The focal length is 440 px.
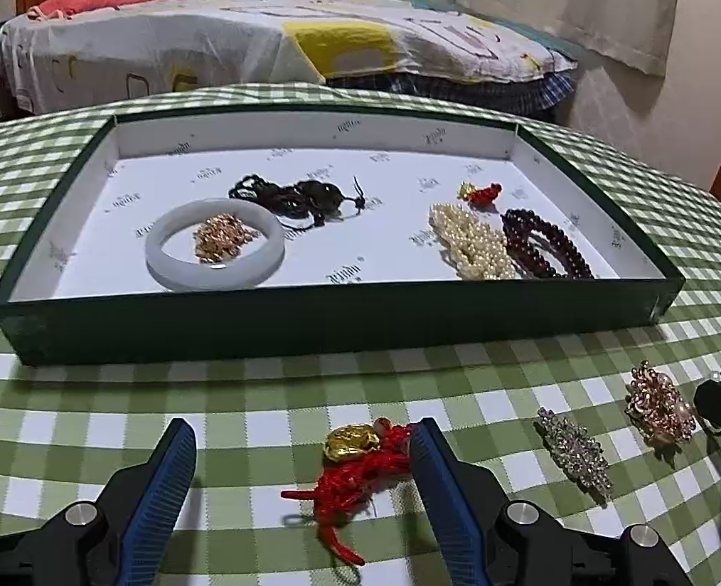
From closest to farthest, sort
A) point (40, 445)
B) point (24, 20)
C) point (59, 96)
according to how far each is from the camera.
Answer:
point (40, 445), point (59, 96), point (24, 20)

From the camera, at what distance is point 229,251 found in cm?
20.4

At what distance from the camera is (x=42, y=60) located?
1008 millimetres

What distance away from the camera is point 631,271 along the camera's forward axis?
0.240m

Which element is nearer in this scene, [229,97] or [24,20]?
[229,97]

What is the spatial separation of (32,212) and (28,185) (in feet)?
0.170

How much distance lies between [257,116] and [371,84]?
1.343 ft

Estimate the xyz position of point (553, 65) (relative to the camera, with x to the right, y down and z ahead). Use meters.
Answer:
(0.714, -0.812, 1.313)

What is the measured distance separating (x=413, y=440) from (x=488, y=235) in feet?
0.471

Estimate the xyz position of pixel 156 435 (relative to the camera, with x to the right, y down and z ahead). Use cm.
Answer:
(-6.8, 4.8, 13.1)

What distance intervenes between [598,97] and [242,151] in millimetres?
1690

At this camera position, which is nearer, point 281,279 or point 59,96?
point 281,279

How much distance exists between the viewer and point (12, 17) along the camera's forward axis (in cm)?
130.3

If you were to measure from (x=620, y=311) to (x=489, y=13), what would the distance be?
70.19 inches

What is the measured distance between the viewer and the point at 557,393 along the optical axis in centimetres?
17.1

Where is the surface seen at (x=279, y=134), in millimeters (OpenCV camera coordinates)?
(-58, -119, 309)

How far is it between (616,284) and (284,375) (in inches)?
6.09

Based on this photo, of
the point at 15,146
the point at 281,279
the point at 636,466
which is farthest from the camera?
the point at 15,146

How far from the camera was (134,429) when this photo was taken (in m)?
0.130

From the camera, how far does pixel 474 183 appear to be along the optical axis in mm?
314

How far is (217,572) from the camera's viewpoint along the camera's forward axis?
10.0 centimetres

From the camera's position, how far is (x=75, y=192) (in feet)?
0.668

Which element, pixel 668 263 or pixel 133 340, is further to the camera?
pixel 668 263
